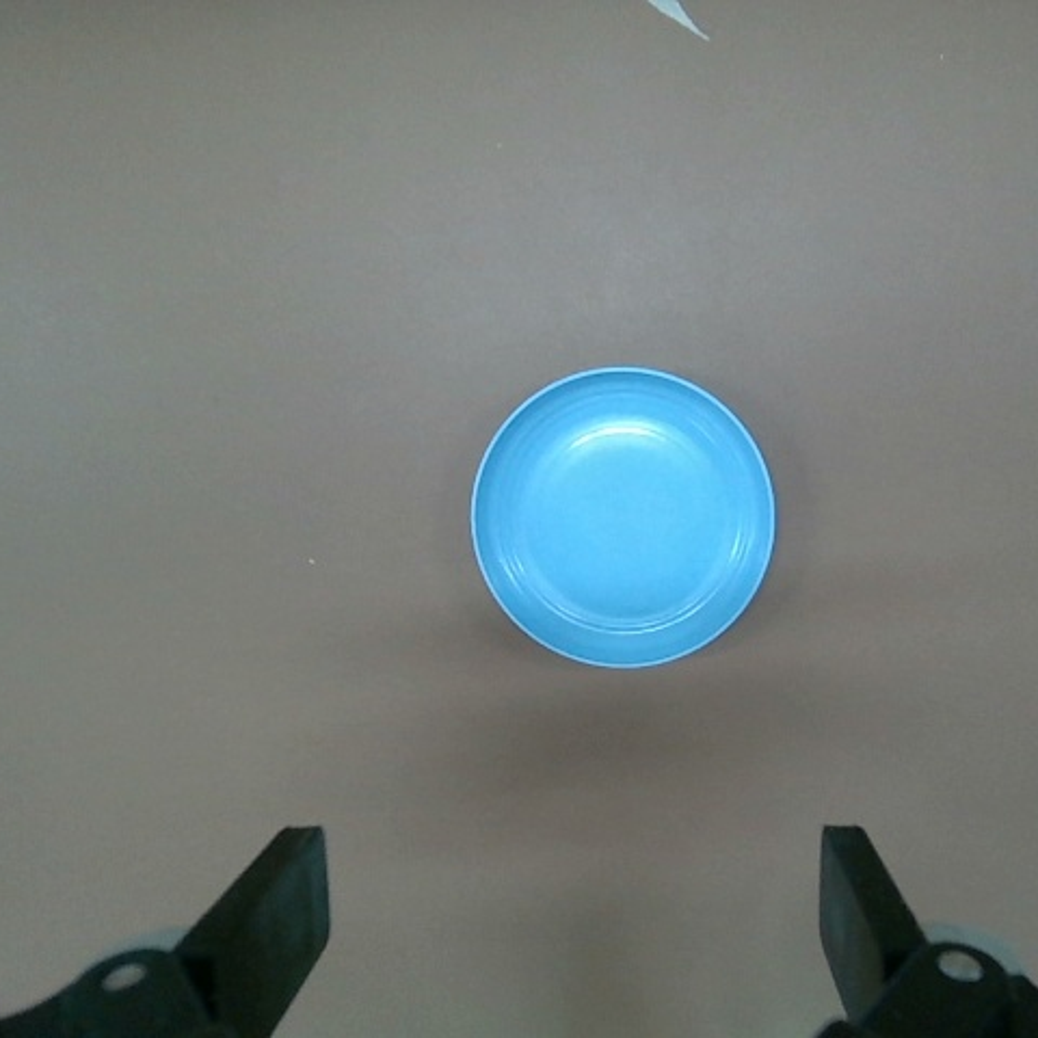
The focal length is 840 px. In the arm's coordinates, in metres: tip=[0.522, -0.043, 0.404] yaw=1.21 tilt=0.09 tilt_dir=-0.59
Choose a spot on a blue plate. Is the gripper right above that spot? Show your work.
Blue plate: at (626, 507)
Going straight down, the gripper lands at: (625, 518)
Gap right in the image ≈ 0.000 m
Gap up in the image ≈ 0.008 m
Image right, in the arm's axes = (cos(yaw), sin(yaw)) = (cos(1.21), sin(1.21)) = (0.353, 0.936)
Image up, in the arm's axes = (-sin(yaw), cos(yaw)) = (-0.936, 0.353)
Move = gap right * image right + gap up * image up = 0.000 * (0.353, 0.936) + 0.008 * (-0.936, 0.353) = (-0.007, 0.003) m
New position = tip + move = (0.522, -0.043) + (-0.007, 0.003) = (0.515, -0.040) m
Distance to move = sqrt((-0.007)^2 + 0.003^2) = 0.008 m
Lined up (within 0.02 m)? 0.008 < 0.02, so yes
